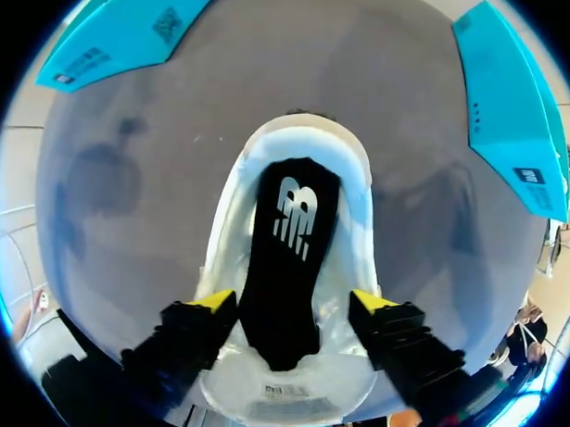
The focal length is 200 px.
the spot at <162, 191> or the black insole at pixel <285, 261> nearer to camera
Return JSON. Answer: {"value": "black insole at pixel <285, 261>"}
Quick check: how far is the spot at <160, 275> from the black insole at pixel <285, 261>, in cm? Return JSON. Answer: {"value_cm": 16.7}
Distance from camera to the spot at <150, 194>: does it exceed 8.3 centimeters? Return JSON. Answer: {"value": true}
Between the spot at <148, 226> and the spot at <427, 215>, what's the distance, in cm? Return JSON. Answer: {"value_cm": 32.0}
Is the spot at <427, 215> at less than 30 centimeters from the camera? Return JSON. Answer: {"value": true}
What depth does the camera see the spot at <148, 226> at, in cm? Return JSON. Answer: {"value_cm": 18.6}
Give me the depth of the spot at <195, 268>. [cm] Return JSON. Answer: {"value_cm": 19.2}
